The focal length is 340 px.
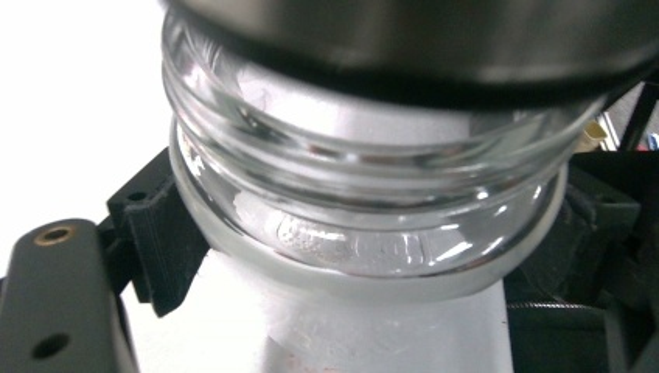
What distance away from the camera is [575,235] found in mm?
73

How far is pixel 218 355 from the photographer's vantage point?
151 millimetres

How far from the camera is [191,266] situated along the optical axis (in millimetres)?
88

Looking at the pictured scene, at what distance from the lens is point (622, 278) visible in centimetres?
6.9

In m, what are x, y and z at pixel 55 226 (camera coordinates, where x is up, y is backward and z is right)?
(-0.008, -0.070, -0.057)

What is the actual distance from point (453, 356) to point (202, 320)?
0.122m

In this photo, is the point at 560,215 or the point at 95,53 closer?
the point at 560,215

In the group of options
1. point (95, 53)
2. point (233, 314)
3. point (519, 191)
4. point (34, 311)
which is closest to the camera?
point (34, 311)

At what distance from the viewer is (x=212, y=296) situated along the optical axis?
0.164 m

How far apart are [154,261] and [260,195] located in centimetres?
2.8

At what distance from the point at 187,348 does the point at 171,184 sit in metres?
0.106

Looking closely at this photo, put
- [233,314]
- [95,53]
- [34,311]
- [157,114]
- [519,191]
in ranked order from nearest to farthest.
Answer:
[34,311], [519,191], [233,314], [157,114], [95,53]

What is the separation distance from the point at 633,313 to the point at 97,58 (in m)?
0.325

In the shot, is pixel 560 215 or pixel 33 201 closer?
pixel 560 215

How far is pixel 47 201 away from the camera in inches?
7.12

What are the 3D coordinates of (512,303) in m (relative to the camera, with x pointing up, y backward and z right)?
(-0.066, -0.186, 0.102)

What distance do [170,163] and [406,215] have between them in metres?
0.059

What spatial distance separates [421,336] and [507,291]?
6.2cm

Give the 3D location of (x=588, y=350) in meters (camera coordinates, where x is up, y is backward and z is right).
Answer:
(-0.088, -0.179, 0.139)

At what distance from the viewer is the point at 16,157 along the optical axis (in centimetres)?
19.2

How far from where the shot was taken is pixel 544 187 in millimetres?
76

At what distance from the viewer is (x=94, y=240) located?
0.219 feet

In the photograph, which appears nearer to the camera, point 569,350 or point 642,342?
point 642,342
